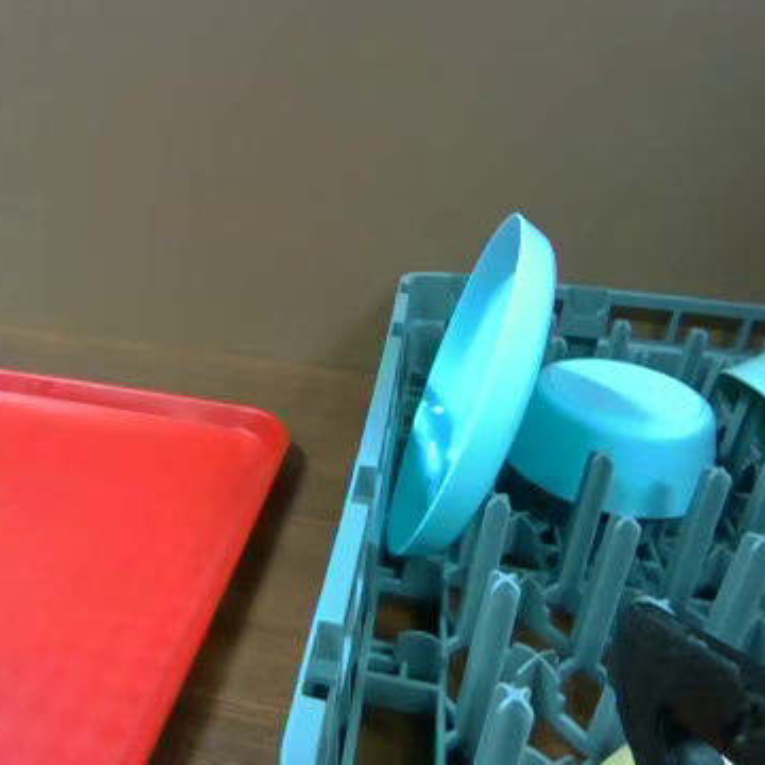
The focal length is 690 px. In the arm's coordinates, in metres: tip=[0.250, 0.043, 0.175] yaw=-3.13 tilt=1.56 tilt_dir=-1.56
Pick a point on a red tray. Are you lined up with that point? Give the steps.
Red tray: pixel (39, 498)
Spot straight below the gripper: below the picture
Offset right in the picture ≈ -0.147 m
Offset up in the picture ≈ 0.292 m
Picture right, in the arm's axes = (cos(yaw), sin(yaw)) = (cos(-3.13), sin(-3.13)) = (-1.000, -0.012)
Picture up, in the arm's axes = (-sin(yaw), cos(yaw)) = (0.012, -1.000)
Move = offset right × picture right + offset up × picture up = -0.147 × (-1.000, -0.012) + 0.292 × (0.012, -1.000) = (0.151, -0.290) m
Goal = tip + move = (0.250, 0.043) + (0.151, -0.290) = (0.401, -0.247) m
Distance to move = √(0.151² + (-0.290)²) = 0.327 m
Lined up (within 0.02 m)? 0.327 ≥ 0.02, so no
